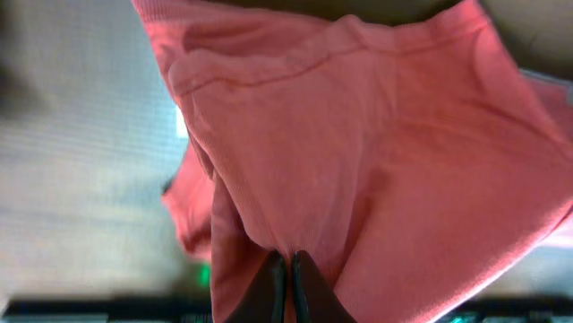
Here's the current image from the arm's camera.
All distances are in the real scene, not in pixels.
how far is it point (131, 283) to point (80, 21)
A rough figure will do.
274 millimeters
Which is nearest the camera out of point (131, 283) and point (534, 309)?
point (131, 283)
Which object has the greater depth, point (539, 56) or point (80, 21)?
point (539, 56)
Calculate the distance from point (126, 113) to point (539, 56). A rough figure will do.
299 millimeters
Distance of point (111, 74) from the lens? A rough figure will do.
186 millimeters
